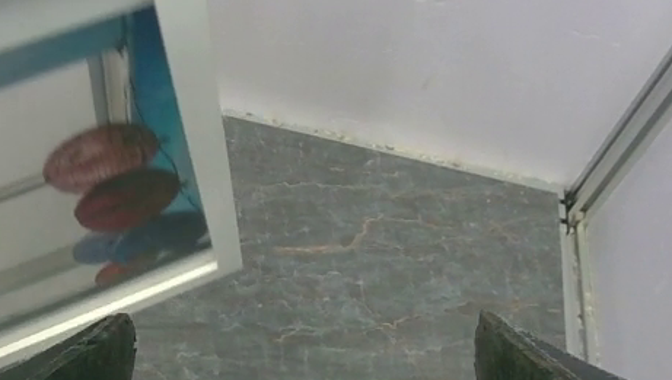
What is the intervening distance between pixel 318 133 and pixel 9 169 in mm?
457

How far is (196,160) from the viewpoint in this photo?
1.170 feet

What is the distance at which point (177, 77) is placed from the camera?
0.970 feet

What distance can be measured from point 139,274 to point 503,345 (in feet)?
1.193

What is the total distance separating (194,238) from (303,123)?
0.323 m

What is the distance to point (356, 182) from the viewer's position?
68.7cm

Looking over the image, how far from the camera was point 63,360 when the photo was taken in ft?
0.344

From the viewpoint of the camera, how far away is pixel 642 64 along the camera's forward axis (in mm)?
632

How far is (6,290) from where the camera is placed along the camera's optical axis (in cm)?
37.9

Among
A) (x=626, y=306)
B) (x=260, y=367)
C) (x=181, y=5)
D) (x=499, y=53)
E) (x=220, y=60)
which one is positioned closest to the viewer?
(x=181, y=5)

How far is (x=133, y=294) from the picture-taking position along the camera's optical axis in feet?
1.517

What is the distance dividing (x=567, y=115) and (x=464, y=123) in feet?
0.350

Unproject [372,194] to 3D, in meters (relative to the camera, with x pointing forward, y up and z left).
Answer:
(0.680, -0.006, -0.038)

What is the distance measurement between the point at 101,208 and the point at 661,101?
0.526m

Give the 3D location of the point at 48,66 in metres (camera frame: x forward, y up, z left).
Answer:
(0.256, 0.050, 0.117)

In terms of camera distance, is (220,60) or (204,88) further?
(220,60)

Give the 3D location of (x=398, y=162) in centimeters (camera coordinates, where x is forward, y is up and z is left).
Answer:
(71.7, 3.0, -6.9)

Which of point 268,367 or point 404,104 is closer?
point 268,367

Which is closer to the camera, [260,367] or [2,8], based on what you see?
[2,8]

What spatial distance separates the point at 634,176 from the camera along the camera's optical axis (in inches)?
25.74

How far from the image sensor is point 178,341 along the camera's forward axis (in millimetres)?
531

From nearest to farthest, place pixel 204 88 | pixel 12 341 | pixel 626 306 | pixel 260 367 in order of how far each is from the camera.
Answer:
pixel 204 88
pixel 12 341
pixel 260 367
pixel 626 306

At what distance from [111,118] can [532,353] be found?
0.245 m
